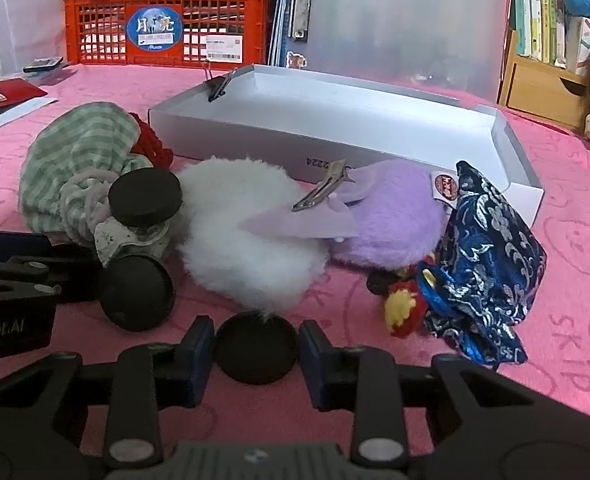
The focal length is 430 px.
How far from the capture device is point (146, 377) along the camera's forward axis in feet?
0.256

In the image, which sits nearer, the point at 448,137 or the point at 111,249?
the point at 111,249

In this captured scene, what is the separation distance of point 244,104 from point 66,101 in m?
0.229

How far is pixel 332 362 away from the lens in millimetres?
101

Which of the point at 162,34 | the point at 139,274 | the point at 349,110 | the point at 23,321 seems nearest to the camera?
the point at 23,321

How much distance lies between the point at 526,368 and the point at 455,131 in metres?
0.323

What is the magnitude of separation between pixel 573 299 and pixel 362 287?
13.4 cm

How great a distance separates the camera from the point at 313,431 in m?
0.145

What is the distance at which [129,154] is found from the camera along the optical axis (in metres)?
0.211

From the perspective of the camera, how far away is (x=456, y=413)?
0.068 meters

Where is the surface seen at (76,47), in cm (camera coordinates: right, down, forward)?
(-39.2, -35.1, 64.7)

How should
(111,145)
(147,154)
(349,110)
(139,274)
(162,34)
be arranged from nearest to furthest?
(139,274) < (111,145) < (147,154) < (349,110) < (162,34)

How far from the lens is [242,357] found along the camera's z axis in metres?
0.150

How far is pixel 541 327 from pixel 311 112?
321mm

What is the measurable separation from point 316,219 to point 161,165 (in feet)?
0.468

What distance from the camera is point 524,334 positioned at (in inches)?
7.50

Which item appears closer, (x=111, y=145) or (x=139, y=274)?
(x=139, y=274)

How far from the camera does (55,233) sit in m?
0.188

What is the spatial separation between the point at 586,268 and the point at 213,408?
25.1 centimetres

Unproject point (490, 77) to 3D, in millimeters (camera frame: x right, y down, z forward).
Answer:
(294, -235, 551)

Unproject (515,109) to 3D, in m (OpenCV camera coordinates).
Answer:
(0.347, -0.197, 0.578)

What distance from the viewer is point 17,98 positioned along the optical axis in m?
0.428

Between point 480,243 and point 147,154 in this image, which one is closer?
point 480,243
